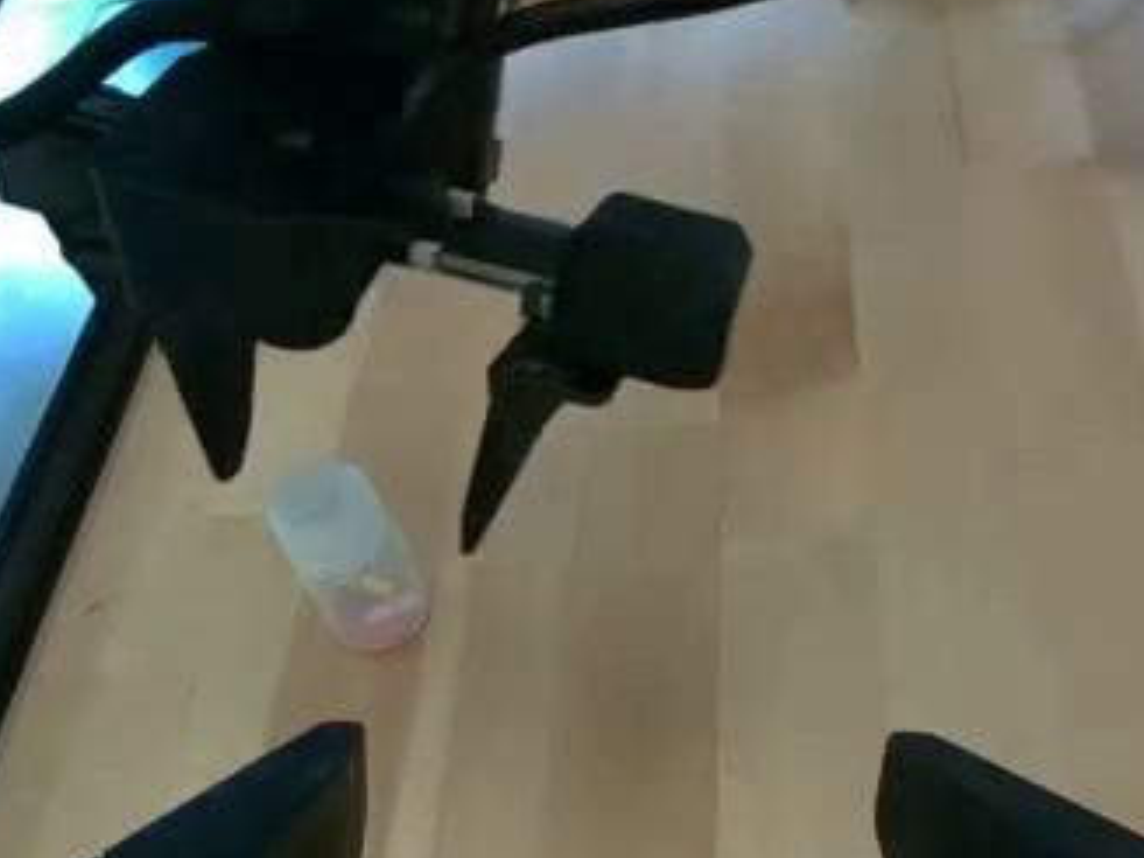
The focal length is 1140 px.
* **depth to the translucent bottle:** 0.330 m
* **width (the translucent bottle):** 0.031 m
